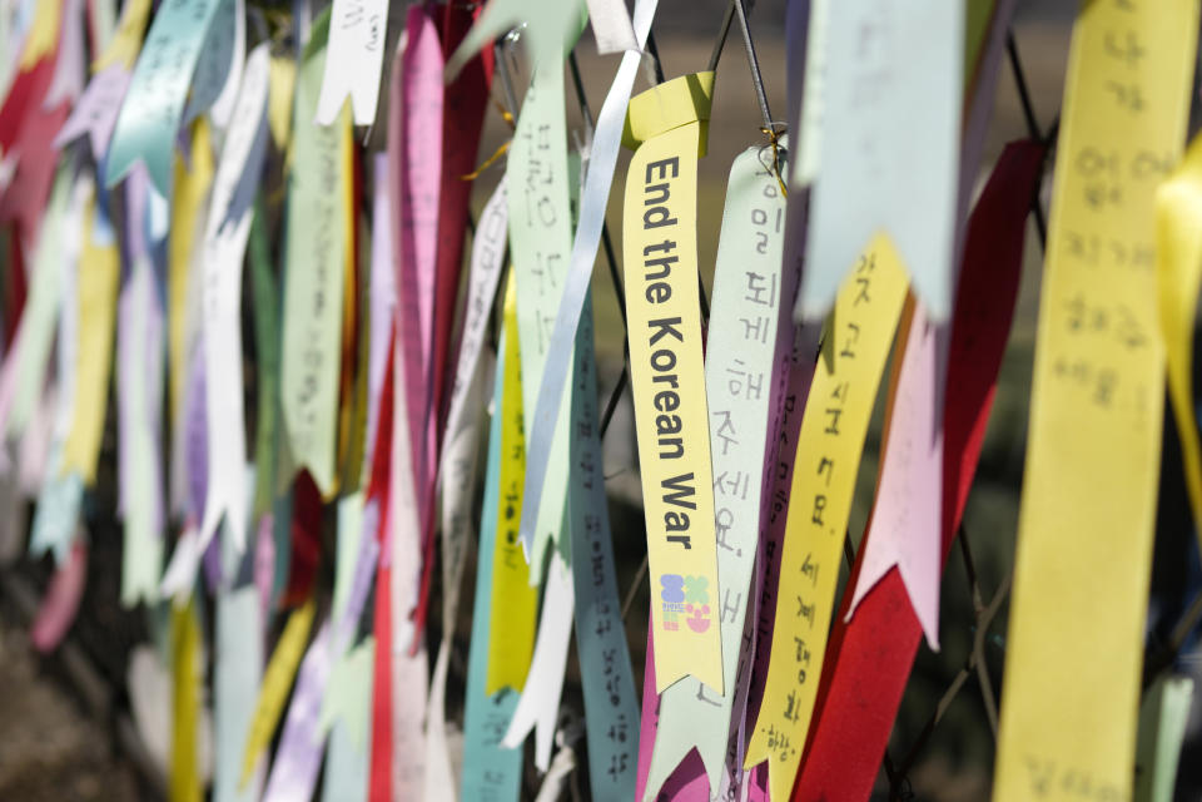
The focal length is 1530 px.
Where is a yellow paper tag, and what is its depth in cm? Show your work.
Position in the image: (672, 380)
Opposite edges: (662, 84), (683, 676)
Apparent span = √((683 - 662)² + (676 - 84)²) = 592 px
Actual span ≈ 28.0 cm
Depth = focal length · actual span / apparent span = 1530 · 28.0 / 592 = 72.4 cm
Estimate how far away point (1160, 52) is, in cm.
59.8
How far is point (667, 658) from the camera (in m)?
0.736
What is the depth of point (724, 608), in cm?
72.4
